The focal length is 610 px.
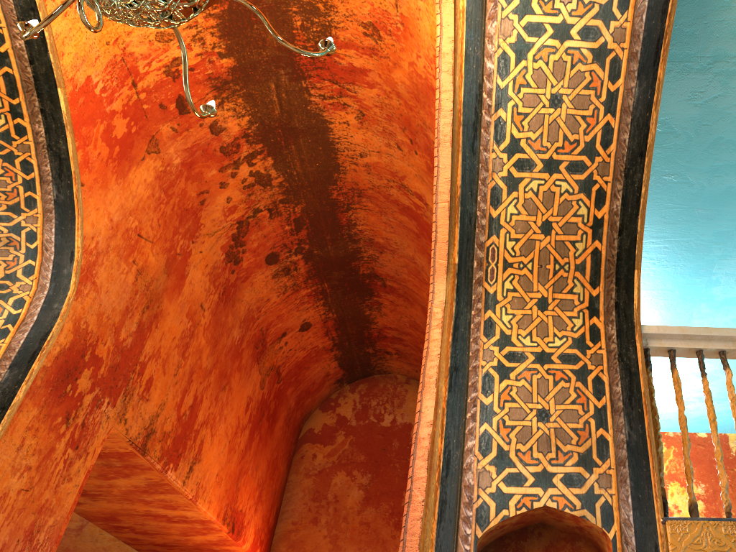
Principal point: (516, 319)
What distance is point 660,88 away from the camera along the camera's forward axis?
3.33 meters

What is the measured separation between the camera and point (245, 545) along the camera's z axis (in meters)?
6.13

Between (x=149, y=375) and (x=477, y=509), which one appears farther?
(x=149, y=375)

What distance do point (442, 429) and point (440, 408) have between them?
118mm

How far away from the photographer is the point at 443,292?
11.6ft

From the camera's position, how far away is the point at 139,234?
13.1 feet

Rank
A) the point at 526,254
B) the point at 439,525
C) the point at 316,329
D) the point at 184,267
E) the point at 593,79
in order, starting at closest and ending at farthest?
1. the point at 439,525
2. the point at 593,79
3. the point at 526,254
4. the point at 184,267
5. the point at 316,329

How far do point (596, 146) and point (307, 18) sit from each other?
2377 millimetres

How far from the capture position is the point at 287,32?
4.32m

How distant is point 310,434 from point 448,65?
5687 mm

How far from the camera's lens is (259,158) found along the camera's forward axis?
4.95 meters

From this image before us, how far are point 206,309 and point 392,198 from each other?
5.93 feet

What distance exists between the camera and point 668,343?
3.57m

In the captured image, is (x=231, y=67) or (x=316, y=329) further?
(x=316, y=329)

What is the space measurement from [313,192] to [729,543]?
4.46m

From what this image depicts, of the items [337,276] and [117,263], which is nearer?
[117,263]

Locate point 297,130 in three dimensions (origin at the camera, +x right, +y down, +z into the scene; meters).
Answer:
(-1.79, -1.53, 4.94)

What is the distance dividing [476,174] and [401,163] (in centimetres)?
186

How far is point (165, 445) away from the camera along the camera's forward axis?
14.7ft

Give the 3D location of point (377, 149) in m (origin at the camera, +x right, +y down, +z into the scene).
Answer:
(-1.18, -1.43, 5.12)

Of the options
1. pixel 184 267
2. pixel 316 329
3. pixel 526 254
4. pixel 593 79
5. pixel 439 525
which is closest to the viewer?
pixel 439 525

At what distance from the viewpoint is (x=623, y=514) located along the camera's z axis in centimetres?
290

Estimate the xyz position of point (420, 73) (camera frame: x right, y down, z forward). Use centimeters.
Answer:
(-68, -168, 418)
